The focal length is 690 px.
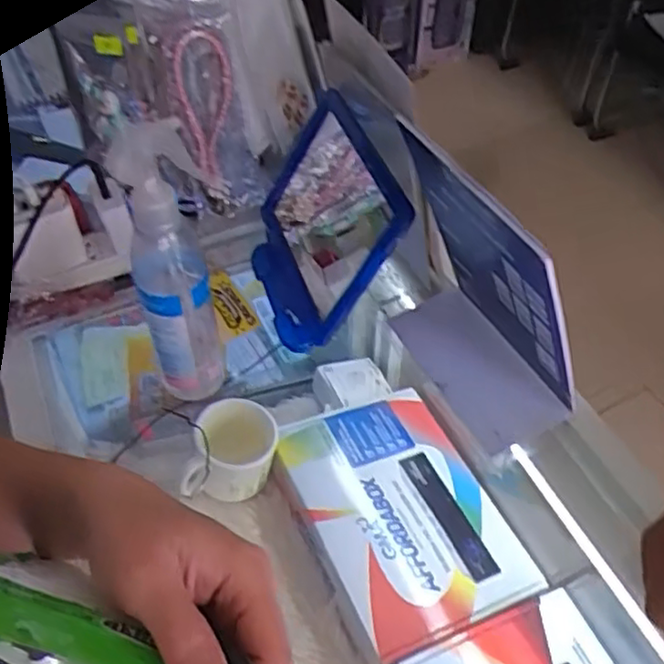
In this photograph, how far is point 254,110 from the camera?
60.9cm

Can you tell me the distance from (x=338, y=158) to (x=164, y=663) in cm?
49.9

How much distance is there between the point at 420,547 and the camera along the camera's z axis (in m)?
0.669

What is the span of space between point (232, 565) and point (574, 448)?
0.311 metres

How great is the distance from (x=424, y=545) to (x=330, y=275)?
0.298m

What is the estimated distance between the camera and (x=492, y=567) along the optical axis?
653 mm

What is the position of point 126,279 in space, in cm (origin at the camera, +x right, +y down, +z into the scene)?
(-18.6, -4.7, 62.7)

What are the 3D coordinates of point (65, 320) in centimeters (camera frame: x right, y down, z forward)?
(-22.6, -1.0, 58.7)

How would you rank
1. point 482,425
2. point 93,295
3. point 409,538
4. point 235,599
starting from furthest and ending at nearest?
point 409,538, point 93,295, point 482,425, point 235,599

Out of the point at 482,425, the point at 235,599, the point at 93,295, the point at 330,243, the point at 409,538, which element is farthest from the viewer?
the point at 330,243

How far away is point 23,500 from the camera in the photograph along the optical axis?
1.223 feet

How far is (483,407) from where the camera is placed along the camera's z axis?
0.532 m

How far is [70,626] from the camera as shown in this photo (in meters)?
0.279

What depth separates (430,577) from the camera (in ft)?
2.133

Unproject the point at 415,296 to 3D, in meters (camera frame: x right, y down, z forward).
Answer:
(0.075, -0.032, 0.624)

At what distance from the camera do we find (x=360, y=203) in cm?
73.5

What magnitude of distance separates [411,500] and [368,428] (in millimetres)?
95

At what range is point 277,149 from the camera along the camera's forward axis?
63.5 centimetres

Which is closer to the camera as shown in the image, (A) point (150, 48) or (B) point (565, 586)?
(A) point (150, 48)

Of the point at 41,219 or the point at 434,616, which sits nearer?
the point at 41,219

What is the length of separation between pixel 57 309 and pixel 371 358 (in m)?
0.377

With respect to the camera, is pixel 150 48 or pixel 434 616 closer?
pixel 150 48

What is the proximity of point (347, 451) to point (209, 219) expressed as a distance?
11.32 inches
